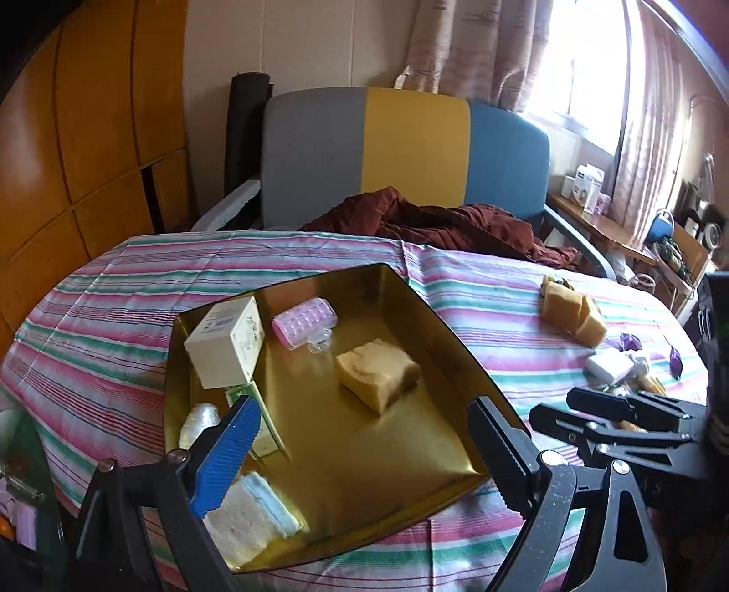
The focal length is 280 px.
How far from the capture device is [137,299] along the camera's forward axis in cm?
37.3

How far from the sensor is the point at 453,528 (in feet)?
0.582

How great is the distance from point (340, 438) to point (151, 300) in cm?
38.5

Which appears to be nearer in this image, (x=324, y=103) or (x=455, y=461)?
(x=455, y=461)

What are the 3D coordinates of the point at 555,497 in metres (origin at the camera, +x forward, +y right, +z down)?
(0.050, 0.051, 0.047)

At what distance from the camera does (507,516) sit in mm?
176

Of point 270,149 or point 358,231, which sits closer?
point 358,231

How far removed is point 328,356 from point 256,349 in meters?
0.080

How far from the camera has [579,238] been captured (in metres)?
0.732

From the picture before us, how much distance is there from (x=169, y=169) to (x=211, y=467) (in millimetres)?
1359

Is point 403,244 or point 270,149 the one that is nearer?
point 403,244

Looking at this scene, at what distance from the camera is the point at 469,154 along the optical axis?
0.832 m

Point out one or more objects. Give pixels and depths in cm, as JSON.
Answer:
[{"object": "white box", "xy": [226, 342], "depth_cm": 21.7}, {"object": "gold tray", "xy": [444, 331], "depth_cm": 27.8}, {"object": "maroon cloth", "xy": [437, 223], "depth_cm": 61.4}, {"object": "pink hair roller", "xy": [302, 321], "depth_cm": 30.6}, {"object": "rolled white sock", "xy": [248, 514], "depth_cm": 14.4}, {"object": "yellow sponge", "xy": [377, 373], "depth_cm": 25.0}]

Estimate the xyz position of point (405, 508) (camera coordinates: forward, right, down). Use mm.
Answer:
(192, 35, 157)

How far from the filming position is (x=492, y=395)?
0.733ft

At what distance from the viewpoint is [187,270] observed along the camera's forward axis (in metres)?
0.435

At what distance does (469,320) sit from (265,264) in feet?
1.090

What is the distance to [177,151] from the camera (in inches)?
36.10
